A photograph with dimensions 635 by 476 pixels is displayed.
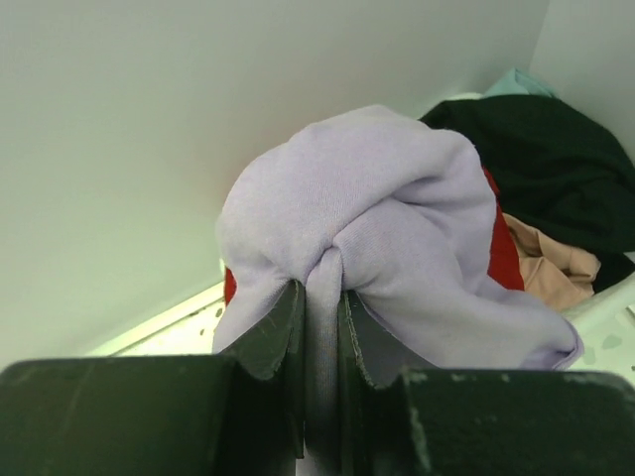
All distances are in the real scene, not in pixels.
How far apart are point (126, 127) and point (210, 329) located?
0.290m

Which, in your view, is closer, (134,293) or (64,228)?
(64,228)

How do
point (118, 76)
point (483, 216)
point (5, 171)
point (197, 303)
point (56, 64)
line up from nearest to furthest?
point (483, 216) < point (56, 64) < point (118, 76) < point (5, 171) < point (197, 303)

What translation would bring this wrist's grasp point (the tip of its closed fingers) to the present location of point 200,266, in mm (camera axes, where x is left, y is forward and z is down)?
(154, 337, 10)

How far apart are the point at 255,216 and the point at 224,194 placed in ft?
0.948

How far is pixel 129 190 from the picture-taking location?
34.6 centimetres

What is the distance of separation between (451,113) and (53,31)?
0.333 m

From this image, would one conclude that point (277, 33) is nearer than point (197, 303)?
Yes

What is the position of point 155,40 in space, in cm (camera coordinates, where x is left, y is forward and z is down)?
(11.2, 25.4, -13.4)

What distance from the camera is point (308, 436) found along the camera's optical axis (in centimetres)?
10.2

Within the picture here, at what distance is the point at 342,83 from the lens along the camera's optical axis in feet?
1.141

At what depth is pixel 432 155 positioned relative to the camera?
134 millimetres

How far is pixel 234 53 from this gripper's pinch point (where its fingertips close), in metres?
0.217

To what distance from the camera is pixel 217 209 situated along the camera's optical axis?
16.34 inches

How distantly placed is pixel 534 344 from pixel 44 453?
0.568 feet

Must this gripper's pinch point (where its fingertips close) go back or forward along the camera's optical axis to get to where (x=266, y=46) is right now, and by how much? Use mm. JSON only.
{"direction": "forward", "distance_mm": 140}

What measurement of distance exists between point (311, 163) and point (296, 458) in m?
0.088

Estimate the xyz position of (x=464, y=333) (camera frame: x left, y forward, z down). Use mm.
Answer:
(-50, 140, 32)

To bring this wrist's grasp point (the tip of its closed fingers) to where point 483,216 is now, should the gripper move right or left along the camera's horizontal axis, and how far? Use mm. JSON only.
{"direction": "right", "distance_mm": 67}

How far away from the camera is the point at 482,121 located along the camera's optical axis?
0.381m

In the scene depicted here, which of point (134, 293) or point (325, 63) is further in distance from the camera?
point (134, 293)

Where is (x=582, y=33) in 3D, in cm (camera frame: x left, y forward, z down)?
(-23.6, 35.4, -19.4)

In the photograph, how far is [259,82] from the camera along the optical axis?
312mm

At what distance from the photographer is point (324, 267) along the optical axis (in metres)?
0.114

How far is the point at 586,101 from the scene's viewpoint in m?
0.386

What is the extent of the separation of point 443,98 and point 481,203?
0.994 ft

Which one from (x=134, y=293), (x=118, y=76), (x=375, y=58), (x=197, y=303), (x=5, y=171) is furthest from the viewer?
(x=197, y=303)
